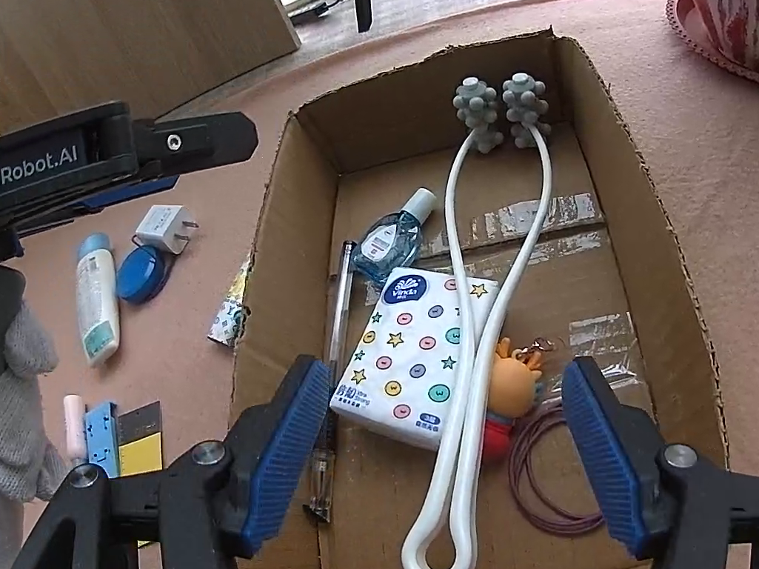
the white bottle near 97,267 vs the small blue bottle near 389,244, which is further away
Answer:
The white bottle.
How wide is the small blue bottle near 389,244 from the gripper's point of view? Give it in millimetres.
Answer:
About 28 millimetres.
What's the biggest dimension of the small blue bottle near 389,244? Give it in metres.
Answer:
About 0.047 metres.
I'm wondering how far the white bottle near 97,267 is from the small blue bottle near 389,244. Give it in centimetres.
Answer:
About 29.0 centimetres.
